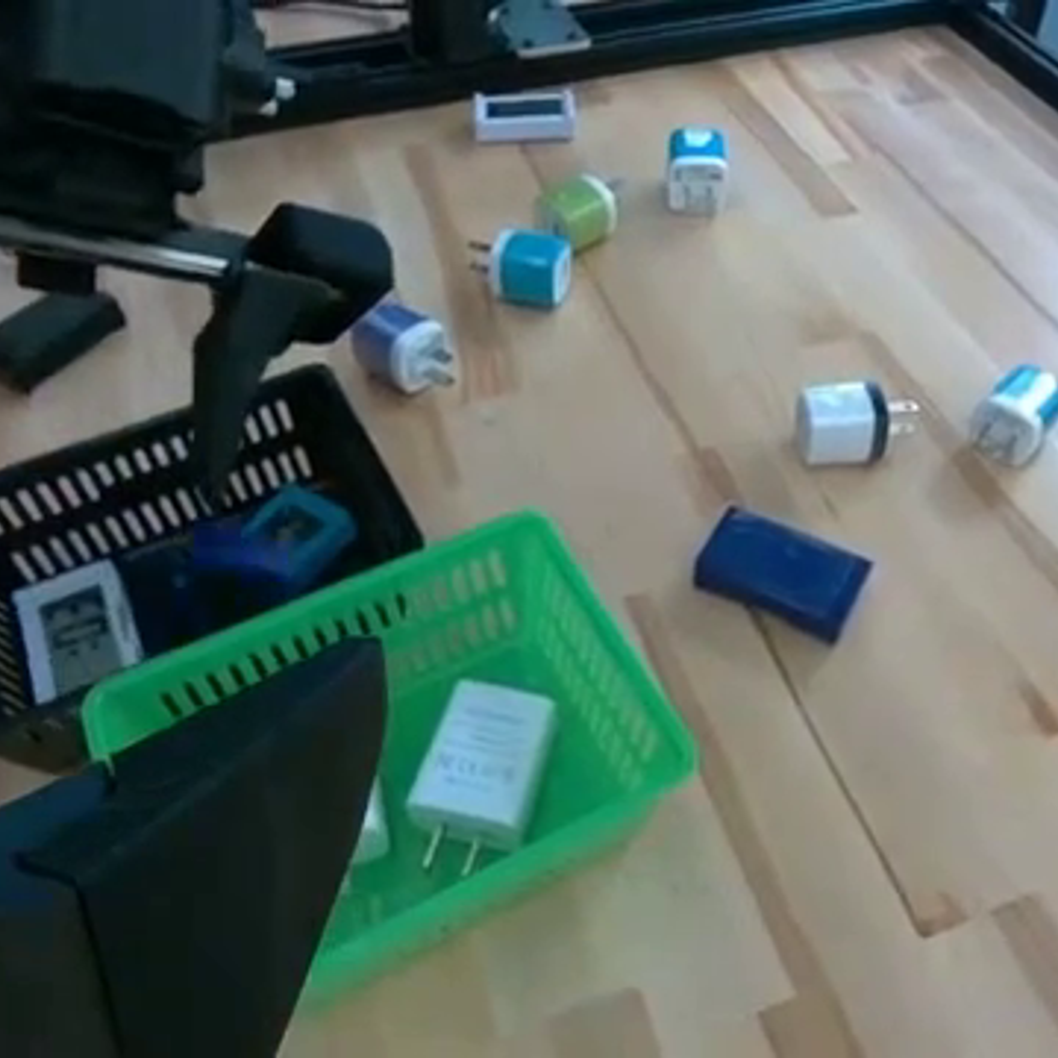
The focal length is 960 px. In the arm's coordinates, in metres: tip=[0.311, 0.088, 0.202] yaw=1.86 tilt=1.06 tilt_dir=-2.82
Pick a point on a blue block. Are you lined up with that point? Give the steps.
Blue block: pixel (771, 568)
Spot straight below the gripper: below the image
Offset right in the image: about 0.023 m
Offset up in the image: about 0.168 m
Image right, in the arm's axes = (cos(yaw), sin(yaw)) = (cos(1.86), sin(1.86)) = (-0.285, 0.958)
Image up, in the arm's axes = (-sin(yaw), cos(yaw)) = (-0.958, -0.285)
Move = offset right * image right + offset up * image up = 0.023 * (-0.285, 0.958) + 0.168 * (-0.958, -0.285) = (-0.167, -0.026) m
New position = tip + move = (0.311, 0.088) + (-0.167, -0.026) = (0.144, 0.062) m
Distance to move = sqrt((-0.167)^2 + (-0.026)^2) = 0.169 m
Lined up (within 0.02 m)? 0.169 >= 0.02, so no
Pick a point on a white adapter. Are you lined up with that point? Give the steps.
White adapter: pixel (483, 765)
Spot straight below the gripper: below the image
Offset right in the image: about -0.075 m
Offset up in the image: about 0.082 m
Image right, in the arm's axes = (cos(yaw), sin(yaw)) = (cos(1.86), sin(1.86)) = (-0.285, 0.958)
Image up, in the arm's axes = (-sin(yaw), cos(yaw)) = (-0.958, -0.285)
Move = offset right * image right + offset up * image up = -0.075 * (-0.285, 0.958) + 0.082 * (-0.958, -0.285) = (-0.057, -0.095) m
New position = tip + move = (0.311, 0.088) + (-0.057, -0.095) = (0.254, -0.007) m
Distance to move = sqrt((-0.057)^2 + (-0.095)^2) = 0.111 m
Lined up (within 0.02 m)? 0.111 >= 0.02, so no
